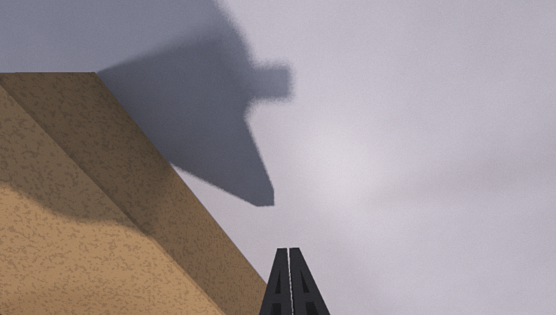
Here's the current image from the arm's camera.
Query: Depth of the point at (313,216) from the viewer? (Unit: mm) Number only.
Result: 122
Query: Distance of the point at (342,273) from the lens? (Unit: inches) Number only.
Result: 5.4
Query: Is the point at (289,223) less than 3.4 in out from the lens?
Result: No.
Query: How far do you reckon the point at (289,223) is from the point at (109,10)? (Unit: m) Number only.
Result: 0.119
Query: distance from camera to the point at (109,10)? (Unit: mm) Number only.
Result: 88
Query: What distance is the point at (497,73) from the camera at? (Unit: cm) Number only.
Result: 9.9
